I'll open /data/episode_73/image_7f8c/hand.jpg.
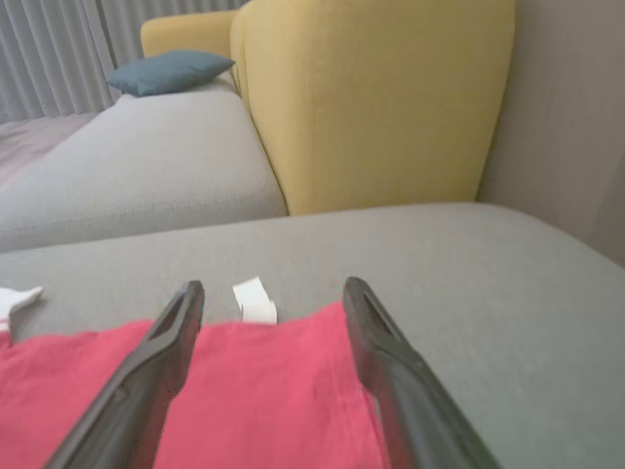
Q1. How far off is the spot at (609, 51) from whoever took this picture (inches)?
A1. About 16.6 in.

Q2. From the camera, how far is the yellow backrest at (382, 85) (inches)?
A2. About 19.1 in.

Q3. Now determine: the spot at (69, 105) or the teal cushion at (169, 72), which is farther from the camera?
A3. The spot at (69, 105).

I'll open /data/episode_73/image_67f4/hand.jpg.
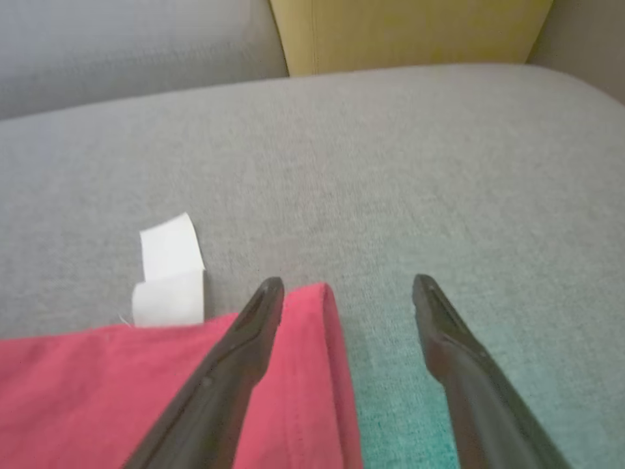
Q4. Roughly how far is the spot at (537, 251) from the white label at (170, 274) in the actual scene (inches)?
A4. About 7.0 in.

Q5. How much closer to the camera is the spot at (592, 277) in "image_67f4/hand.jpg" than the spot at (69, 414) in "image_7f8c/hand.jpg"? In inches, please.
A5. 1.6 in.

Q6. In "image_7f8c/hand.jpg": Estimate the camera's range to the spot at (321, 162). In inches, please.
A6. About 21.0 in.

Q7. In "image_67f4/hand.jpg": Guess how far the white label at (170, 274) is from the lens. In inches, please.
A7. About 5.9 in.

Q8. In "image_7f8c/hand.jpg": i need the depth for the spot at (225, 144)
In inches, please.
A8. About 30.5 in.

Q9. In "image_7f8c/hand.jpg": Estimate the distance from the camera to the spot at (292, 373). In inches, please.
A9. About 8.5 in.

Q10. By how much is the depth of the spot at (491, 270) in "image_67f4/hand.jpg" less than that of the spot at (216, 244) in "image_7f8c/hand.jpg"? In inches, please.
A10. 8.9 in.

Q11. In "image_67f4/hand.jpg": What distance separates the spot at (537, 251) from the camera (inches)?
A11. About 5.9 in.

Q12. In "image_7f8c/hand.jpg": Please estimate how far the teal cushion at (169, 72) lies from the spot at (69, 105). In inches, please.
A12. About 97.4 in.

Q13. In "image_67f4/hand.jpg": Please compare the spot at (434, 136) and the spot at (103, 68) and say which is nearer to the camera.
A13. The spot at (434, 136).

